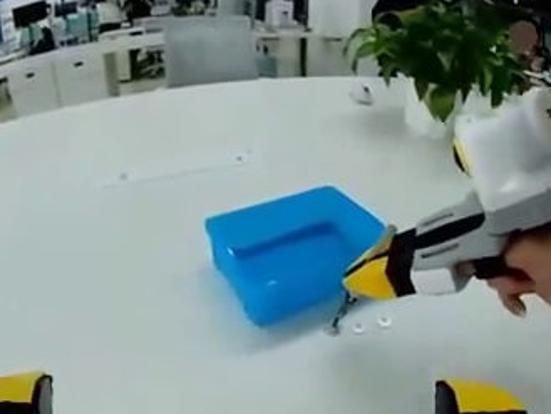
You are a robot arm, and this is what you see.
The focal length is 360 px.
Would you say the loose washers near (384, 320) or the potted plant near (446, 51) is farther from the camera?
Of the loose washers near (384, 320) and the potted plant near (446, 51), the more distant from the viewpoint is the potted plant.
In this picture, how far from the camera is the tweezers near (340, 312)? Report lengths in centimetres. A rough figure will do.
The tweezers near (340, 312) has a depth from the camera of 33 centimeters.
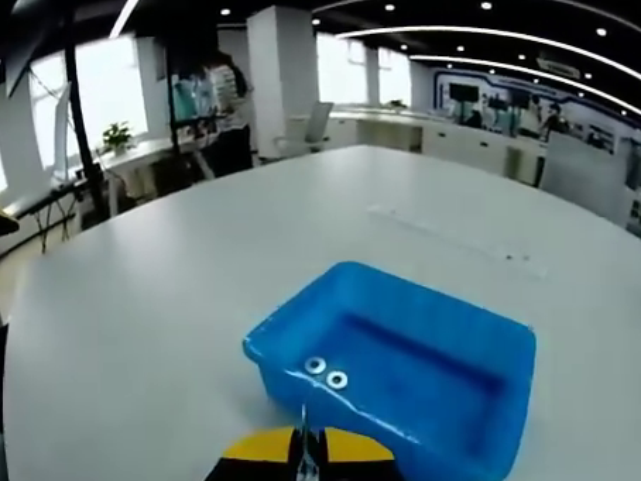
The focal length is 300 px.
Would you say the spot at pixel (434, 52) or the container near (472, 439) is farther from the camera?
Of the spot at pixel (434, 52) and the container near (472, 439), the more distant from the viewpoint is the spot at pixel (434, 52).
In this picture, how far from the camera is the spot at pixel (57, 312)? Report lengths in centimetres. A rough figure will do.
The spot at pixel (57, 312) has a depth from the camera of 27 centimeters.
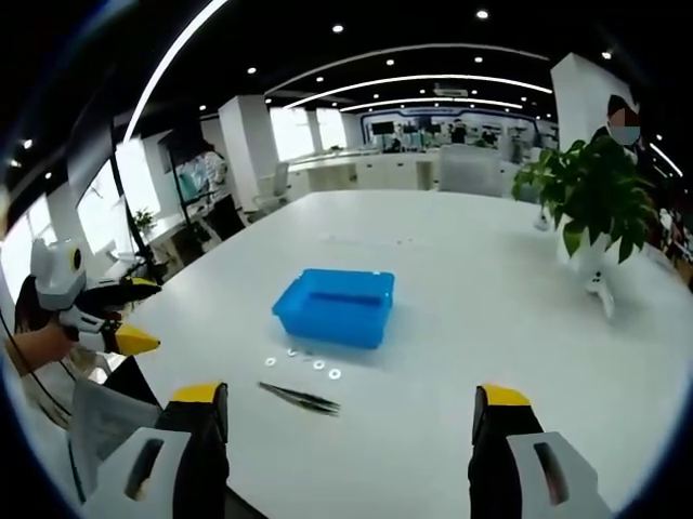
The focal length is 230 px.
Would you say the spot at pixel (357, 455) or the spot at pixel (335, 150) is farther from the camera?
Of the spot at pixel (357, 455) and the spot at pixel (335, 150), the more distant from the viewpoint is the spot at pixel (335, 150).
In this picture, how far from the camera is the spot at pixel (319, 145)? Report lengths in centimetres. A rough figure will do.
The spot at pixel (319, 145) has a depth from the camera of 508 centimeters.
